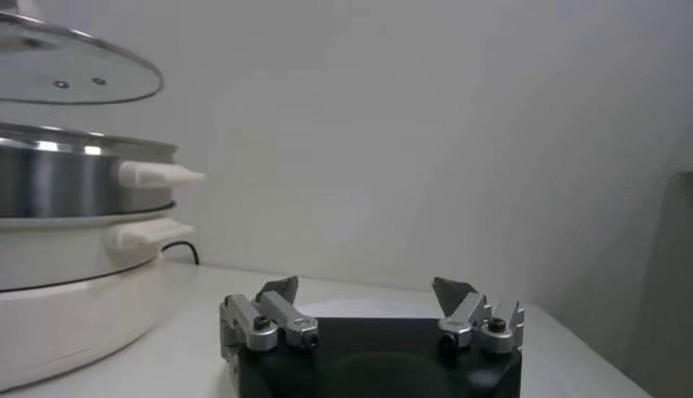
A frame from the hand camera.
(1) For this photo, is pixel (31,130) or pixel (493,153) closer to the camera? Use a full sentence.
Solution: Between pixel (31,130) and pixel (493,153), the lens is nearest to pixel (31,130).
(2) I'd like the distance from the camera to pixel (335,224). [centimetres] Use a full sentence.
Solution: Judging by eye, pixel (335,224) is 67.8 cm from the camera.
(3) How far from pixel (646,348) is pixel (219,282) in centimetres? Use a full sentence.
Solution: Going straight from pixel (219,282) to pixel (646,348) covers 80.3 cm.
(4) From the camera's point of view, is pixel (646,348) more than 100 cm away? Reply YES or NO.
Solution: NO.
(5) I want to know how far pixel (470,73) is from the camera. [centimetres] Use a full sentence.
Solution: Looking through the camera, pixel (470,73) is about 64.4 cm away.
